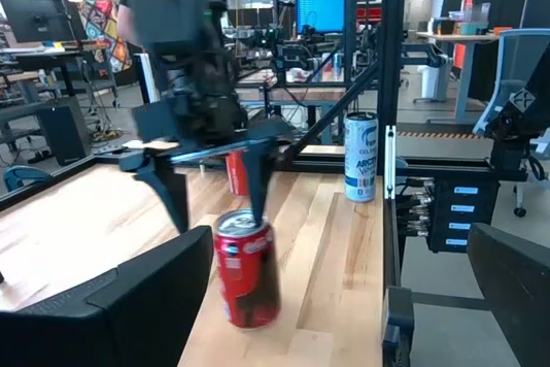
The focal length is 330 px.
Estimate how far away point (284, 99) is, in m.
1.857
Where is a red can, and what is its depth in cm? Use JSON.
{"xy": [244, 244], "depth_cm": 32.5}
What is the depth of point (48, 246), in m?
0.527
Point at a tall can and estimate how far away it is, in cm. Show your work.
Location: (362, 123)
Edges: (361, 112), (361, 201)
Apparent size = 201 - 112 = 89 px
Real size ~ 16.1 cm
Distance = focal length * real size / apparent size = 330 * 16.1 / 89 = 59.7 cm
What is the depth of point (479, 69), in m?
3.868
